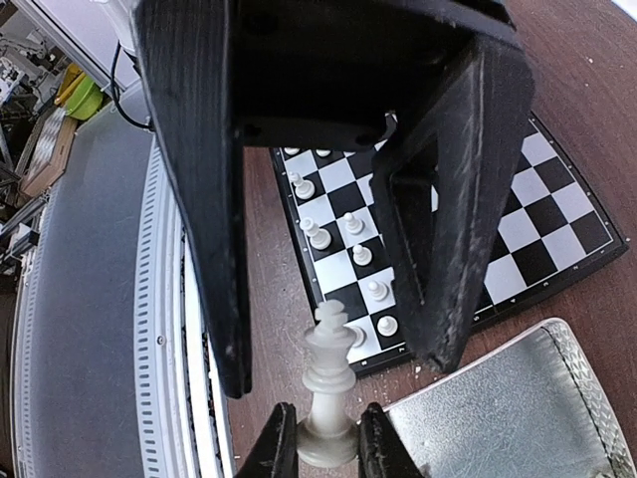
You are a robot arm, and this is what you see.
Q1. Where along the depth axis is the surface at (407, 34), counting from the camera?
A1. 0.064 m.

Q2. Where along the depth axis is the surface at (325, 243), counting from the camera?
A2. 0.301 m.

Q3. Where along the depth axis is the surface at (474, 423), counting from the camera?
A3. 0.216 m.

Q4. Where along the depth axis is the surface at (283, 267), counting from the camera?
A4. 0.331 m.

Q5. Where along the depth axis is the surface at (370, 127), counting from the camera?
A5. 0.104 m.

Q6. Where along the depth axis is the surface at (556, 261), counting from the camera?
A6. 0.230 m.

